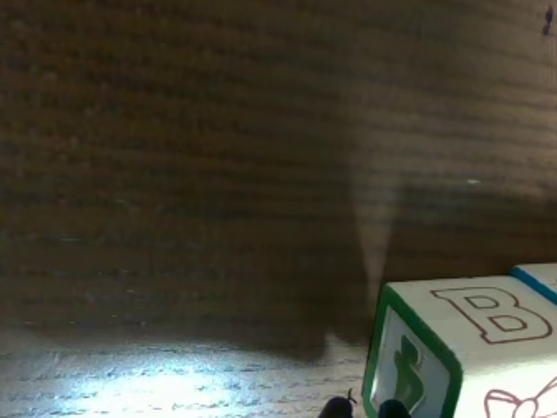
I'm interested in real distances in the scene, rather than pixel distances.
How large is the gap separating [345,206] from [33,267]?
0.050 metres

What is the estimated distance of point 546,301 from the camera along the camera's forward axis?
98 millimetres

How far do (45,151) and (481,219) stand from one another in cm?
7.7

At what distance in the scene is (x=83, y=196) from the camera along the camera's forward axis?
3.30 inches

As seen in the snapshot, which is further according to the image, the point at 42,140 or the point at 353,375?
the point at 353,375

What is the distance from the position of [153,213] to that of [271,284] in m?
0.024

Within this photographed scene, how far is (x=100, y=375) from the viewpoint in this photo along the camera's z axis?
0.308 ft

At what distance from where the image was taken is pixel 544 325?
89 millimetres

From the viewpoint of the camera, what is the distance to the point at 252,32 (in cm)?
8.2

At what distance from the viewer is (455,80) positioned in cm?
9.3

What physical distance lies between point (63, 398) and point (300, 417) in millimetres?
44

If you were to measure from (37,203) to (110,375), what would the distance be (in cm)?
3.2

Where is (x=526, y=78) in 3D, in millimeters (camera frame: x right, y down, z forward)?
(46, -25, 96)

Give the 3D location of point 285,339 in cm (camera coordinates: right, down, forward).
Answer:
(0.2, 2.4, 10.1)

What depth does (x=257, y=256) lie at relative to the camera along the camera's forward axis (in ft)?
0.309

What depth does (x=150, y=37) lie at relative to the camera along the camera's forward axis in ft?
0.260

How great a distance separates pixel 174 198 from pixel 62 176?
0.016m

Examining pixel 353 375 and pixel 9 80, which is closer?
pixel 9 80

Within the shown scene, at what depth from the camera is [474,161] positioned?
9.9 cm

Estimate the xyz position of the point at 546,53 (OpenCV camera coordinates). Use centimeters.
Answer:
(5.0, -2.9, 9.6)
